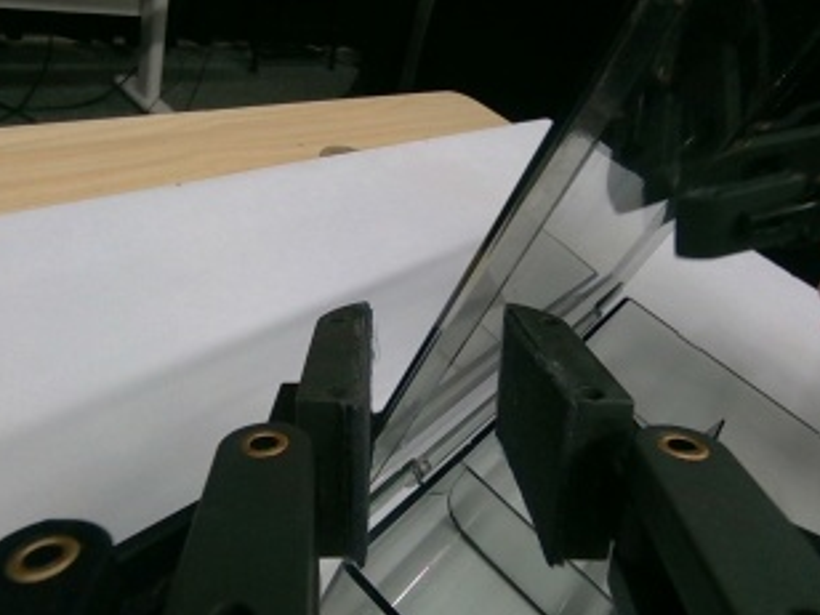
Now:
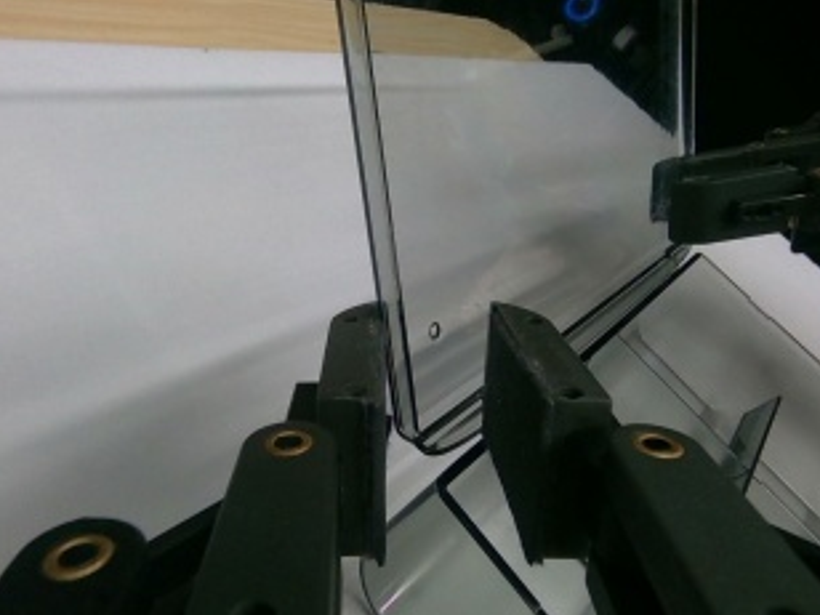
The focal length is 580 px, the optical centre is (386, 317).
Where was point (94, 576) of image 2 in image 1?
on the gripper
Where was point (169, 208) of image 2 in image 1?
[148, 340]
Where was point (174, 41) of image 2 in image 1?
[154, 175]
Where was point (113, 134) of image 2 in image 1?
[97, 281]
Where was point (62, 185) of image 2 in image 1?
[56, 335]
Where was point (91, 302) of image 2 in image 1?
[84, 437]
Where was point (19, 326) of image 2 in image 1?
[24, 468]
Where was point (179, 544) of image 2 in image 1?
on the gripper
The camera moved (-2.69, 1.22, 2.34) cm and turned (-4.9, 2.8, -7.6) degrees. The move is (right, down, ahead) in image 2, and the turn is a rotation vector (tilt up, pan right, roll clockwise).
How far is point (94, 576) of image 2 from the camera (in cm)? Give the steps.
Match in image 1: it moves with the camera, so can't triangulate
Estimated depth ≈ 5.4 cm
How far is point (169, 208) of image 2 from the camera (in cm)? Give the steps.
Match in image 1: (148, 340)
Lens distortion: small
With the camera's turn undone = (148, 340) rotated by (4.9, -2.8, 7.6) degrees = (116, 256)
Parallax in x = 116 - 169 = -53 px
Pixels from centre = 116 - 386 = -270 px
Depth = (focal length · move right - pixels from centre · move ahead) / parallax = (580 · (-2.69) - (-270) · 2.34) / (-53) = (-1560.2 - (-631.8)) / (-53) = -928.4 / (-53) = 17.5 cm
